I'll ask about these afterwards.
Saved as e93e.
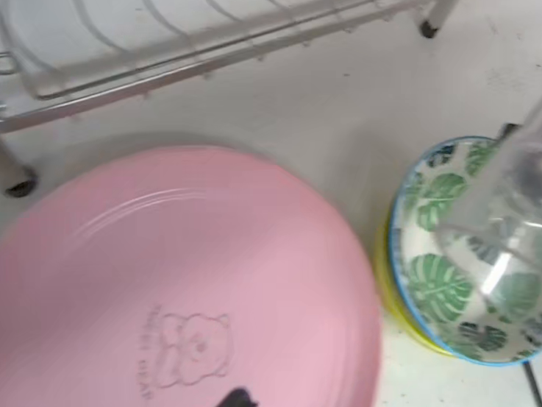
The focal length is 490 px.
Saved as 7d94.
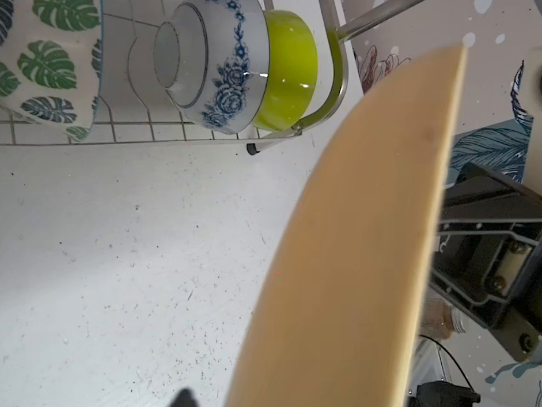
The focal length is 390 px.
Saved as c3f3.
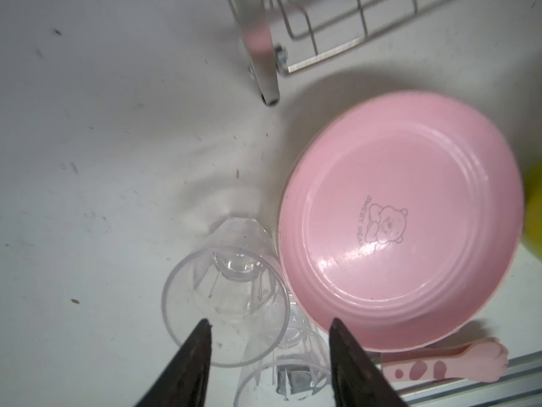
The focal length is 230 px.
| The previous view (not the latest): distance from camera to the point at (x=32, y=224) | 29.4 cm |
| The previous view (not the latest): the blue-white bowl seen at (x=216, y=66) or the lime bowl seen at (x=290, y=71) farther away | the lime bowl |
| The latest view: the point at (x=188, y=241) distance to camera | 23.5 cm |
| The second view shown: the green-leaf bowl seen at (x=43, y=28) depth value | 18.4 cm |
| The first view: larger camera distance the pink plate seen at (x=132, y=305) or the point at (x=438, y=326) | the pink plate seen at (x=132, y=305) |
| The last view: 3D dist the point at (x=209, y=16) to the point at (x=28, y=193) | 23.8 cm |
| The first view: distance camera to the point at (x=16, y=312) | 29.0 cm |
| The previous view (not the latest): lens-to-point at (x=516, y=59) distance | 64.4 cm |
